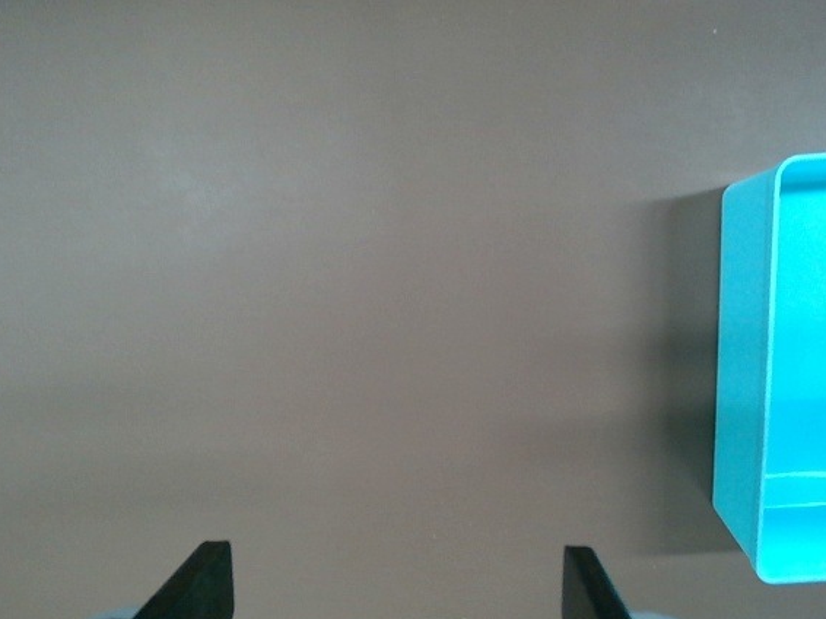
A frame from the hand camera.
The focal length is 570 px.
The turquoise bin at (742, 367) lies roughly 0.391 m from the fingertips.
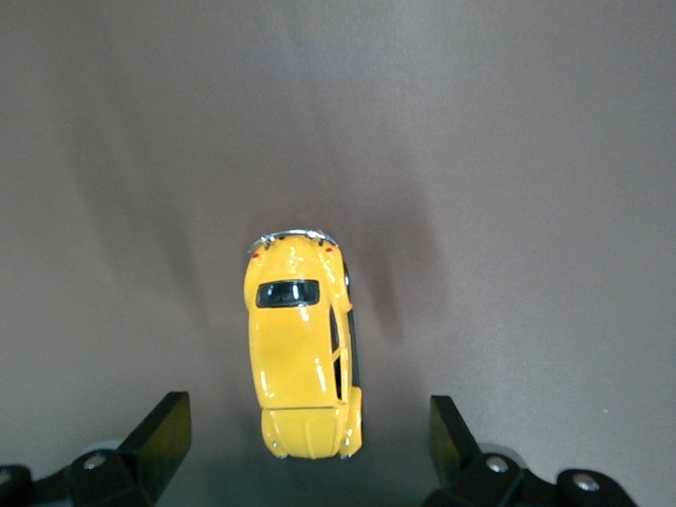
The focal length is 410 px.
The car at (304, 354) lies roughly 0.020 m from the fingertips.
